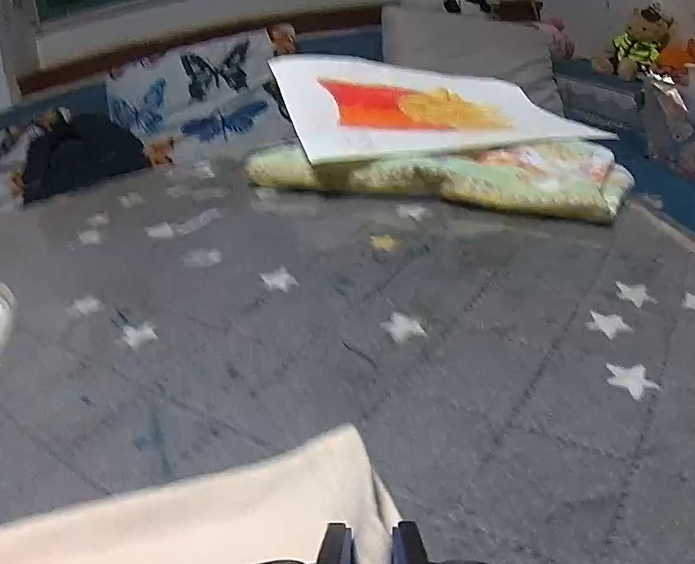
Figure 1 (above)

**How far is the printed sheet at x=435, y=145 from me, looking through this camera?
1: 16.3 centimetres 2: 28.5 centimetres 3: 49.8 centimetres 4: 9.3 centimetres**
3: 49.8 centimetres

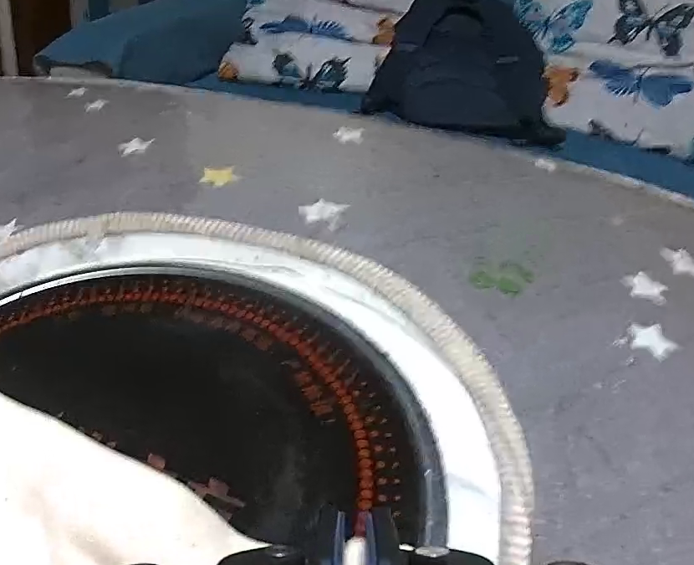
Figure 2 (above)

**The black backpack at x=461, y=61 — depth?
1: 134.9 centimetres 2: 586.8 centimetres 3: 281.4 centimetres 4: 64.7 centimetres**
1: 134.9 centimetres

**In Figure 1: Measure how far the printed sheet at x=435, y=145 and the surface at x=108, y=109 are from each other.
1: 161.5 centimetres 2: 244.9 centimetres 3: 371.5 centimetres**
1: 161.5 centimetres

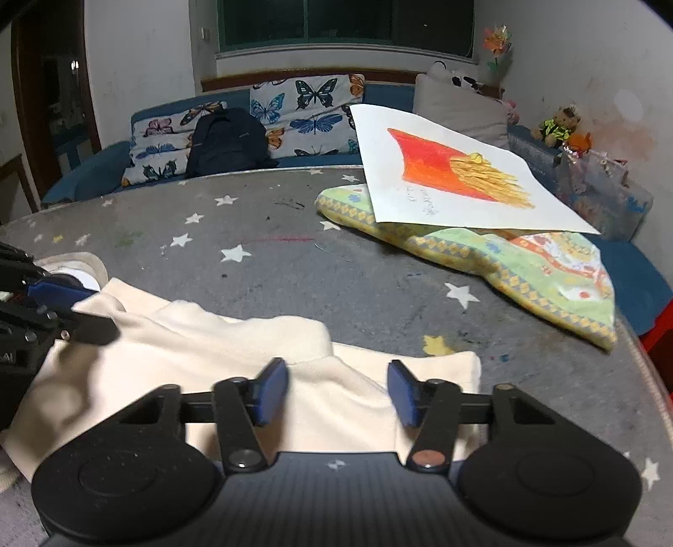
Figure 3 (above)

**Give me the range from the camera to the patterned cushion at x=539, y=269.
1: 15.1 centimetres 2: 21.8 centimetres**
2: 21.8 centimetres

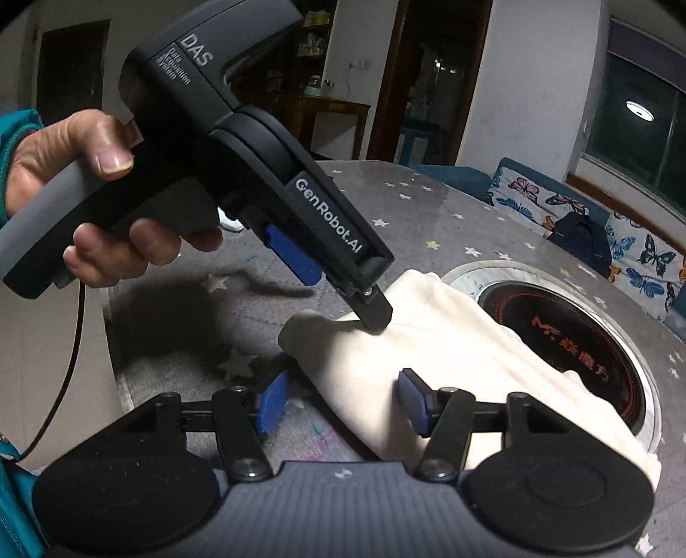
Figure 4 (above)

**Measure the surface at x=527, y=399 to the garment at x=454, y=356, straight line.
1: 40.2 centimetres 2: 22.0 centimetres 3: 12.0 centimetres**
3: 12.0 centimetres

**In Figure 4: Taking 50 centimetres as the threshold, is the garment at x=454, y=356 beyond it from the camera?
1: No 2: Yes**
1: No

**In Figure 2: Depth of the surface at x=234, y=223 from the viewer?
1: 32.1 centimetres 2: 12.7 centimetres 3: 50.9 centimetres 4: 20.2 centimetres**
1: 32.1 centimetres

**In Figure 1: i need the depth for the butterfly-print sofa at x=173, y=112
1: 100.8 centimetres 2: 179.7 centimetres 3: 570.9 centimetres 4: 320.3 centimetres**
2: 179.7 centimetres

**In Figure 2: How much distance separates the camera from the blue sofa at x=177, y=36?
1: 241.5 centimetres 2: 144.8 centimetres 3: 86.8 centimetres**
2: 144.8 centimetres

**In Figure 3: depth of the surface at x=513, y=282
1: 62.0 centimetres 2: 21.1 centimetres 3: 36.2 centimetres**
2: 21.1 centimetres

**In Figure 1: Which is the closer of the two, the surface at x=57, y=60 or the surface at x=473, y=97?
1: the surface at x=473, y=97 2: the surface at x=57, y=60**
1: the surface at x=473, y=97

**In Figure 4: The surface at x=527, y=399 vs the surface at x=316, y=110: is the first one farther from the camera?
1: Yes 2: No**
2: No

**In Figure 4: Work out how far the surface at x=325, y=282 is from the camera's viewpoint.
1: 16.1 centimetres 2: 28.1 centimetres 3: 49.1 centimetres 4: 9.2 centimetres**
2: 28.1 centimetres

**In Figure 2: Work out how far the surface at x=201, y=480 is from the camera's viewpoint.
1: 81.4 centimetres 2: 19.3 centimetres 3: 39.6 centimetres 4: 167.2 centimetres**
2: 19.3 centimetres

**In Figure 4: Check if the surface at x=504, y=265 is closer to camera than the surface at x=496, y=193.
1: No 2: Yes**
2: Yes

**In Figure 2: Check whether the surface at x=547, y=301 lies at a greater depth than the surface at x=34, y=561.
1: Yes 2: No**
1: Yes

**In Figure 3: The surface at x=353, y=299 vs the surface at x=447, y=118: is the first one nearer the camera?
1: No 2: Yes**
2: Yes

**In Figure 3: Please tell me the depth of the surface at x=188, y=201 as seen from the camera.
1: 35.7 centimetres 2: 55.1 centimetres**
1: 35.7 centimetres

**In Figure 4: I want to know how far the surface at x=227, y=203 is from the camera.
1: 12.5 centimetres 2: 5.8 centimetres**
1: 12.5 centimetres

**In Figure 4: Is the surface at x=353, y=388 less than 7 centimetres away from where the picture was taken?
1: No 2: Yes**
1: No

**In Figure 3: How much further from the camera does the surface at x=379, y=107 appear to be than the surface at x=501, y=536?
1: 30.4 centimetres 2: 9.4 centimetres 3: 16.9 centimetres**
1: 30.4 centimetres

